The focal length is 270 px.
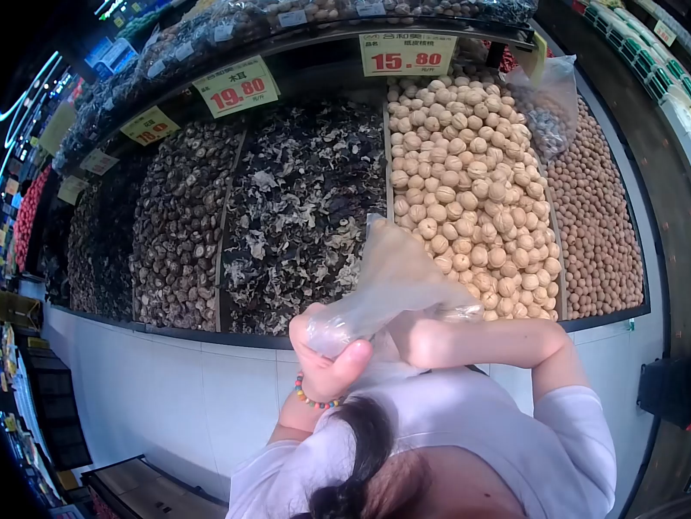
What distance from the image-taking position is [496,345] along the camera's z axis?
0.855 ft

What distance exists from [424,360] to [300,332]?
0.155 m

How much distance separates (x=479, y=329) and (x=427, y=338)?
2.54 inches

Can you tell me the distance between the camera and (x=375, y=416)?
200 millimetres

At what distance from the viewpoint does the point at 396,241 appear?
1.179 ft

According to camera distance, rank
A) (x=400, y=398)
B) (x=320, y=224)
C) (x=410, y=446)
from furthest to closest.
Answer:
(x=320, y=224), (x=400, y=398), (x=410, y=446)

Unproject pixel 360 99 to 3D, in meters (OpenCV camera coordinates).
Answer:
(0.032, -0.493, 0.713)

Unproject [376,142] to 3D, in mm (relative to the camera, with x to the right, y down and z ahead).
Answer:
(67, -277, 584)

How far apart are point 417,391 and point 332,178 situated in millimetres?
456

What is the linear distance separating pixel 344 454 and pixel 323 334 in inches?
4.83

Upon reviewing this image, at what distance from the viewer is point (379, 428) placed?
7.38 inches

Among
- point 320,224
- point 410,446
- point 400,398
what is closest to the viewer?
point 410,446

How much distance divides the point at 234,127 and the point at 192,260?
0.411 m

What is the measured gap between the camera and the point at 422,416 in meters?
0.219

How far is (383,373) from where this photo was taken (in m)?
0.217

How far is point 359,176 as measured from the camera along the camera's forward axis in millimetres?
569

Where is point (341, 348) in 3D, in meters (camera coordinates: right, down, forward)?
(-0.003, 0.053, 0.152)

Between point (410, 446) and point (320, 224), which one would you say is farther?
point (320, 224)

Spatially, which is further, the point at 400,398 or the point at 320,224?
the point at 320,224

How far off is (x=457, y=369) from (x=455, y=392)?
3.9cm

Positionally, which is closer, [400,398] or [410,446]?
[410,446]

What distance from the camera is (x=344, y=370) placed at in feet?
0.496

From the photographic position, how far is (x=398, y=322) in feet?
0.970
